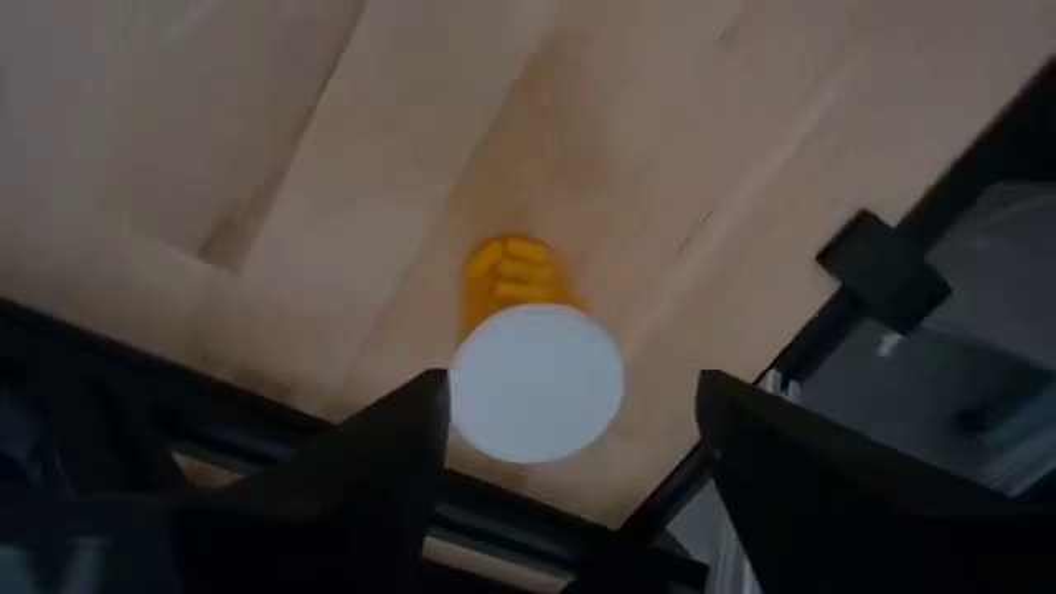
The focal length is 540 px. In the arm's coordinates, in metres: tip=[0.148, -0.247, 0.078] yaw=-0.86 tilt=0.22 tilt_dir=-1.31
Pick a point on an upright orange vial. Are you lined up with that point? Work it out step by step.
Upright orange vial: pixel (528, 367)
Spot straight below the gripper: (555, 342)
Offset right in the image ≈ -0.007 m
Offset up in the image ≈ -0.006 m
Image right, in the arm's axes = (cos(yaw), sin(yaw)) = (cos(-0.86), sin(-0.86)) = (0.652, -0.758)
Image up, in the arm's axes = (-sin(yaw), cos(yaw)) = (0.758, 0.652)
Move = offset right · image right + offset up · image up = -0.007 · (0.652, -0.758) + (-0.006) · (0.758, 0.652) = (-0.009, 0.001) m
Target = tip + move = (0.148, -0.247) + (-0.009, 0.001) = (0.139, -0.246) m
Distance to move = √((-0.009)² + 0.001²) = 0.009 m
Lined up (within 0.02 m)? 0.009 < 0.02, so yes
